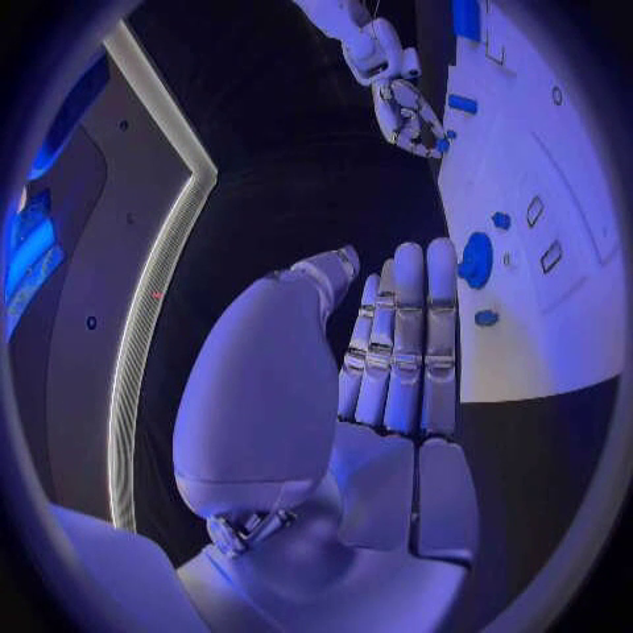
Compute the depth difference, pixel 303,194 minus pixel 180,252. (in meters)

roughly -0.233 m

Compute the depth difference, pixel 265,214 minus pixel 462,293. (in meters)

roughly 0.762 m

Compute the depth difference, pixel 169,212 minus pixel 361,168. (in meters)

roughly 0.235 m

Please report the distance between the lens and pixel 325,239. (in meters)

roughly 0.857 m

